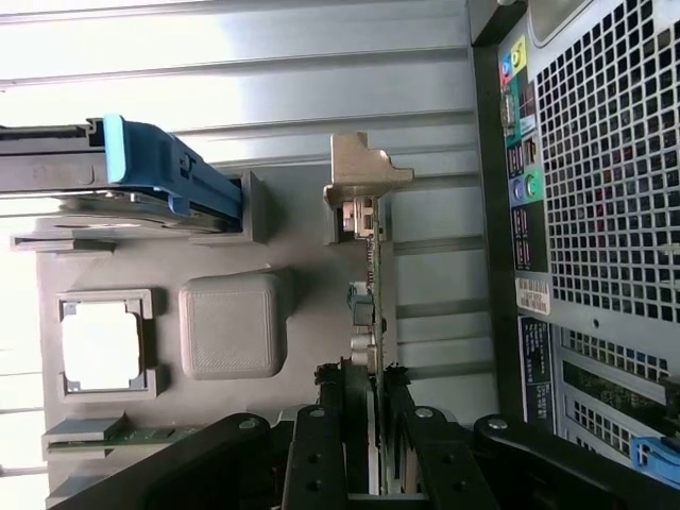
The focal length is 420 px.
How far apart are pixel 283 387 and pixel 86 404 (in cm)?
12.0

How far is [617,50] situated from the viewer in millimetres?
150

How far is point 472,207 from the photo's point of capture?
0.862ft

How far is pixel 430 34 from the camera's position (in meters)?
0.259

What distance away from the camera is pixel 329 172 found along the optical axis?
10.07 inches

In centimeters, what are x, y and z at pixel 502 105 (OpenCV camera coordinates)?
(9.4, -8.9, 23.9)

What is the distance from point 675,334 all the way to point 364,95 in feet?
0.663

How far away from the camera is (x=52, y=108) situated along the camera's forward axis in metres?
0.260

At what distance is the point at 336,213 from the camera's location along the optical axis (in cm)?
21.6

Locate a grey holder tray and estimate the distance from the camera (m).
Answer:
[309,318], 0.258 m

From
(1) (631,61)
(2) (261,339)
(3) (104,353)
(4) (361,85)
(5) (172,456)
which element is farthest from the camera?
(4) (361,85)

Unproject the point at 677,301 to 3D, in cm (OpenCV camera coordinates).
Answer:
(10.8, 1.3, 13.2)

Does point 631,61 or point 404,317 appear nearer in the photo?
point 631,61

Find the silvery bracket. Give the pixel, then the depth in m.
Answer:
(361, 175), 0.127 m

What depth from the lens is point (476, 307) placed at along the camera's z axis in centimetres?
26.4

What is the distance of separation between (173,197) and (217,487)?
81 mm

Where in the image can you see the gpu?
(372, 278)

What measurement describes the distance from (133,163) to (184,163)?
0.107 ft

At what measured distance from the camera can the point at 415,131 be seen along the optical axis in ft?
0.858

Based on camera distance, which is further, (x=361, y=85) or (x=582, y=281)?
(x=361, y=85)
